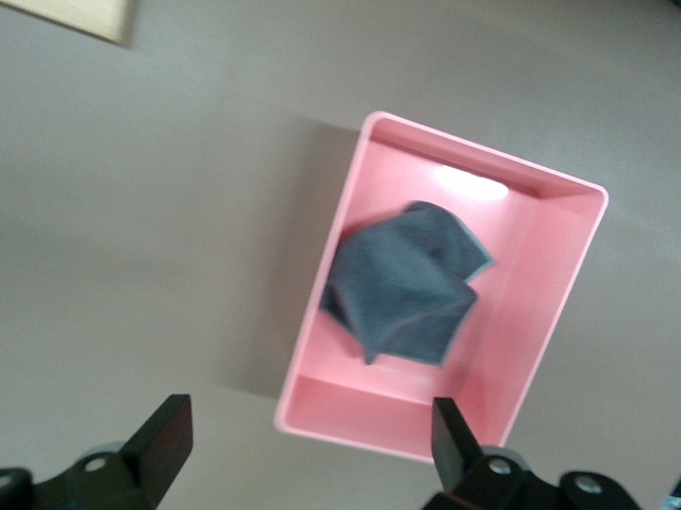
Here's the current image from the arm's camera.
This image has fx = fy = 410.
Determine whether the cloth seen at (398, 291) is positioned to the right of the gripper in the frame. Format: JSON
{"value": true}
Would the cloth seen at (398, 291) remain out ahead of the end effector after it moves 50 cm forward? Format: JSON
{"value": false}
